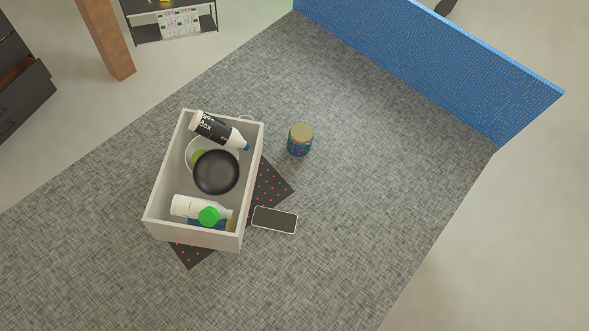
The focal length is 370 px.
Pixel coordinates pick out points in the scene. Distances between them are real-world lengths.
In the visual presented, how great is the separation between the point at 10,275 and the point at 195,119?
67.6 cm

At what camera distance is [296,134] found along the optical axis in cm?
123.6

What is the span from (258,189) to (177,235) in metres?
0.309

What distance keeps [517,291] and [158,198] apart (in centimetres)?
205.9

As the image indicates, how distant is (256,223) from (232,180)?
0.170 m

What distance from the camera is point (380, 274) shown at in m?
1.144

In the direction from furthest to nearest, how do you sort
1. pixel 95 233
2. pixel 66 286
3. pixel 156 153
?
pixel 156 153 → pixel 95 233 → pixel 66 286

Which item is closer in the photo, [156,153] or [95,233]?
[95,233]

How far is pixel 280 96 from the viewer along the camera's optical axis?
4.701ft

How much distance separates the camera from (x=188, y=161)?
3.732ft

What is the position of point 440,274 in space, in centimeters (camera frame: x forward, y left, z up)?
(208.6, -83.4, -62.4)

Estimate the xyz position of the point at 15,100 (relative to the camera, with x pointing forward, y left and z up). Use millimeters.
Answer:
(2056, 1568, 368)

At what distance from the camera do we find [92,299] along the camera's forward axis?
1022 mm

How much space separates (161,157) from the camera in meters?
1.251

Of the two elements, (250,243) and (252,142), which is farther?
(252,142)

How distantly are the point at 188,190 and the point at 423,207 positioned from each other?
0.802 metres

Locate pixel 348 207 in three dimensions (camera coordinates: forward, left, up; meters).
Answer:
(1.240, -0.182, -0.142)

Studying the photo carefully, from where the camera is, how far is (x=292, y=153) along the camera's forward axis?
50.96 inches

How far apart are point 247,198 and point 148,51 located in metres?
2.042

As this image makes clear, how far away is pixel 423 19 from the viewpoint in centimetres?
130.0

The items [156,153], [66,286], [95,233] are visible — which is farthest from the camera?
[156,153]

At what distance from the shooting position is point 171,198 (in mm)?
1178

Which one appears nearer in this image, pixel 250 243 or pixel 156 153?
pixel 250 243
